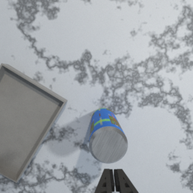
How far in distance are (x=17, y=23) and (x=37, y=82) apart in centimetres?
12.5

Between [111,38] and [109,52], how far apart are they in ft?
0.095

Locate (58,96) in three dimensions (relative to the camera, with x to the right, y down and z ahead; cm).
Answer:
(-7.8, 0.0, 31.1)

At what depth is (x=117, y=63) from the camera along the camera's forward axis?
12.57 inches

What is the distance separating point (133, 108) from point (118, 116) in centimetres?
3.8

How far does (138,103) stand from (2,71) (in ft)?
0.954

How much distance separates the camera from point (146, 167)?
0.349m

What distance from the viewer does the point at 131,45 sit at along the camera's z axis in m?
0.315

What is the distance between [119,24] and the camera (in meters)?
0.310

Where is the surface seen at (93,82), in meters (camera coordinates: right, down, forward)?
(-0.005, -0.031, 0.324)

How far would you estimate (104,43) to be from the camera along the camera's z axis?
12.37 inches

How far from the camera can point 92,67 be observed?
32.0cm

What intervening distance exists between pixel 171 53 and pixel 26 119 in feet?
1.124

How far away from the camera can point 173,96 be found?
329 mm

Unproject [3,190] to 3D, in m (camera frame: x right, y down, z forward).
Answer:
(-0.216, 0.217, 0.352)

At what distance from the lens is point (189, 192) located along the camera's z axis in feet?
1.171

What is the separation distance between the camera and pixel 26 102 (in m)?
0.325
